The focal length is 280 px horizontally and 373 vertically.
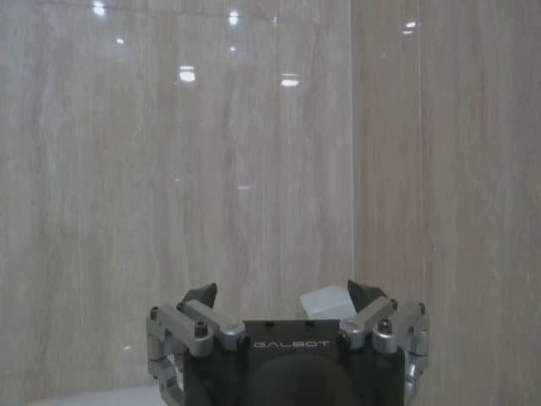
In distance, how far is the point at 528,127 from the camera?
0.858 ft

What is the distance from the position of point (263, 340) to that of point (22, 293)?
0.67 meters

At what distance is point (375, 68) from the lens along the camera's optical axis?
543 mm

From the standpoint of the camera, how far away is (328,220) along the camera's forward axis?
644 mm

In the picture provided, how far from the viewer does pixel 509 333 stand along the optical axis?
0.28 meters

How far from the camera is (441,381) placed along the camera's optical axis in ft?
1.21

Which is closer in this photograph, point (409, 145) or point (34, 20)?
point (409, 145)

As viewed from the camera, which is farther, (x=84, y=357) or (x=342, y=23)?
(x=342, y=23)

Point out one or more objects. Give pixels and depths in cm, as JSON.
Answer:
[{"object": "small white wall box", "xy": [328, 301], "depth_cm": 53.8}]

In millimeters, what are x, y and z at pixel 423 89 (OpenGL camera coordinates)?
(226, 133, -406)

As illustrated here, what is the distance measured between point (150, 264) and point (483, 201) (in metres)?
0.59

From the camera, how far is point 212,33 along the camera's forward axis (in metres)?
0.61

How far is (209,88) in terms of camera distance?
616mm

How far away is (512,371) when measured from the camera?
0.27 meters

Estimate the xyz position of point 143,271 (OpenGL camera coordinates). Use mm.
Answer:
(-278, -103, -595)

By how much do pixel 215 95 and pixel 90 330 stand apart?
0.46m

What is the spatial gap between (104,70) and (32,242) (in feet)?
1.01
